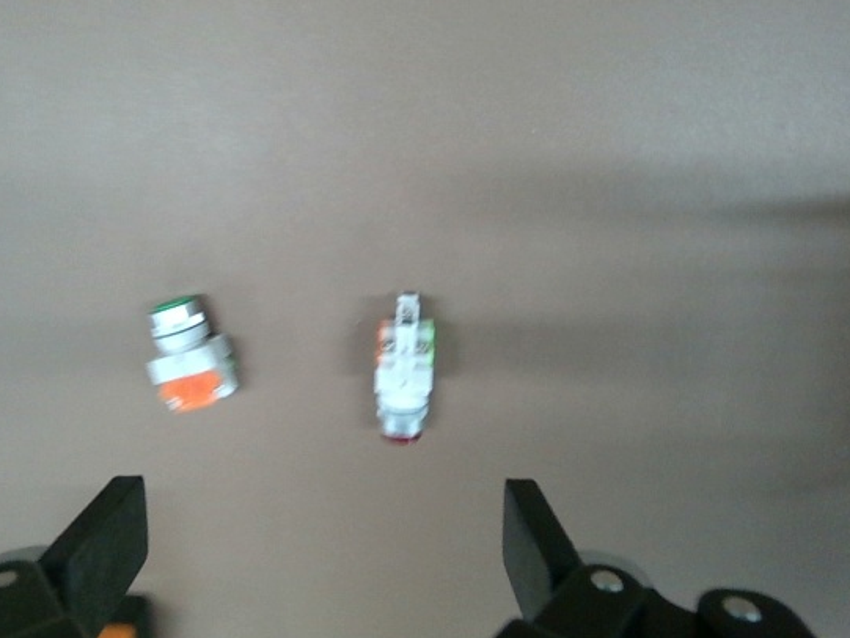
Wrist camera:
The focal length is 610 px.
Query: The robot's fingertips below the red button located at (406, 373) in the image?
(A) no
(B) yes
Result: (B)
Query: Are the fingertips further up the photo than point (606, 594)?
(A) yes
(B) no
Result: (A)
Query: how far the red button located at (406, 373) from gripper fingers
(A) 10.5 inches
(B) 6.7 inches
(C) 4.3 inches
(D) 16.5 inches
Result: (B)
